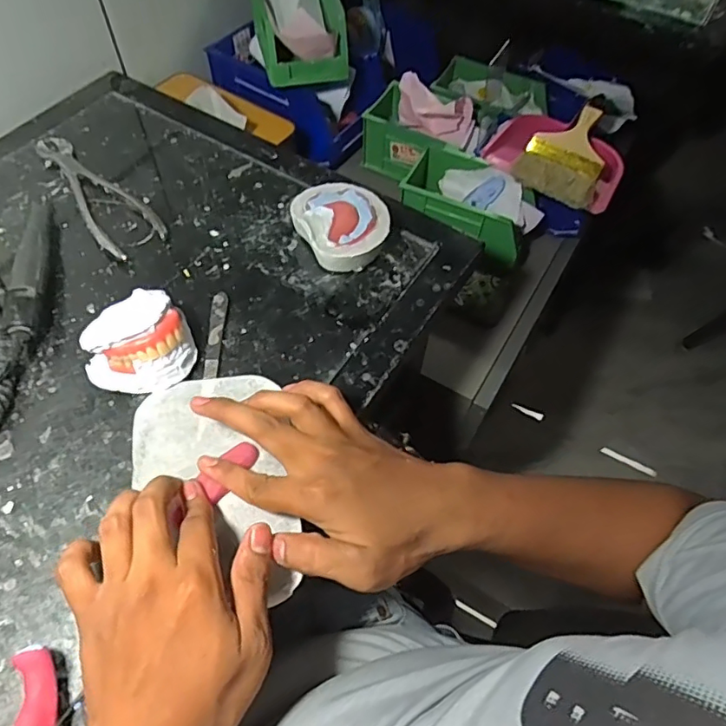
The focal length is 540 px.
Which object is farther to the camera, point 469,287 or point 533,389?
point 533,389

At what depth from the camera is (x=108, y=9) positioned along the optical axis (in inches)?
25.54

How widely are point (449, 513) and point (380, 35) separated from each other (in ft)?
2.576

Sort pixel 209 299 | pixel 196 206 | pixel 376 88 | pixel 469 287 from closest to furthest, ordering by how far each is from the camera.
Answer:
pixel 209 299 < pixel 196 206 < pixel 469 287 < pixel 376 88

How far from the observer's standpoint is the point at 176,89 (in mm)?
732

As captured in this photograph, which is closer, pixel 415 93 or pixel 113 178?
pixel 113 178

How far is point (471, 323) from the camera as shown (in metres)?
0.676

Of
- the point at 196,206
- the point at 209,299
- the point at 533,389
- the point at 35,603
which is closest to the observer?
the point at 35,603

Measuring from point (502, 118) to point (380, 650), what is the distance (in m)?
0.684

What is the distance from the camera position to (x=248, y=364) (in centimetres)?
43.9

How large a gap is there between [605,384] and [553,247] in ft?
1.959

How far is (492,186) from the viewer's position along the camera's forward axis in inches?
27.98

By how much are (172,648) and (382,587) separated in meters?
0.122

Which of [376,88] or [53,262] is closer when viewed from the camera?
[53,262]

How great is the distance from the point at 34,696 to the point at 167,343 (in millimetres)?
226

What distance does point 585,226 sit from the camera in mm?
1326

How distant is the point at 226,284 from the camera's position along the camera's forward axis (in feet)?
1.577

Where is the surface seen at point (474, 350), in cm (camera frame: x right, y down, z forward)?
(13.3, -1.4, 65.4)

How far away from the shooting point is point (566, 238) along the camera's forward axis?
28.94 inches

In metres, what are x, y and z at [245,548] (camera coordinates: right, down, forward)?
(-0.070, 0.111, 0.323)

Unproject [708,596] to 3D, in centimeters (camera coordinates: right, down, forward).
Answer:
(20.8, 14.0, 32.8)

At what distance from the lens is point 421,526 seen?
1.130 feet

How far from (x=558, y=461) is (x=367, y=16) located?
37.51 inches
